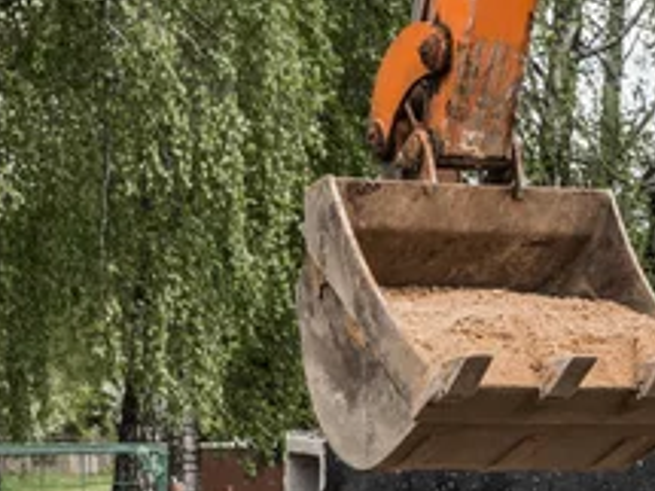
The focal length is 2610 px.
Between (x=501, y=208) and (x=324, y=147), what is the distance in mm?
14214

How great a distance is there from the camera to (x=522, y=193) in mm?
7201

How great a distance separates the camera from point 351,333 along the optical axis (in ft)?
22.2

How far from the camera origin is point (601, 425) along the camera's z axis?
261 inches

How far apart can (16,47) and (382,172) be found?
11.6 meters

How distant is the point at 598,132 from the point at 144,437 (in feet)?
21.7

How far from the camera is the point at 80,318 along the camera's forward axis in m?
19.4

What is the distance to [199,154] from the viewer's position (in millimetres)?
18546

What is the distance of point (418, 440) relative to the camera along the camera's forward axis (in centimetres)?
654

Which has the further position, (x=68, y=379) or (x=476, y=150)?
(x=68, y=379)

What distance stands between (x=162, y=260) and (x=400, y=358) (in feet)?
40.8

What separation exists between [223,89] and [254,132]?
574 mm

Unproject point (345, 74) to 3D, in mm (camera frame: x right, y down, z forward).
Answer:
(161, -1470, 22673)

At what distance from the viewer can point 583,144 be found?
22641 millimetres

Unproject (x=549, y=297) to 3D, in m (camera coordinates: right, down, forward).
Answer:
(0.61, 0.14, 7.21)

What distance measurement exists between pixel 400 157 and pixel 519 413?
1112 millimetres

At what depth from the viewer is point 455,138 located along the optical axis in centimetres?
718

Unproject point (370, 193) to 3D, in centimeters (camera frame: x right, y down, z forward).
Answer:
(11, -14, 696)

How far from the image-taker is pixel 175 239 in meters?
18.9
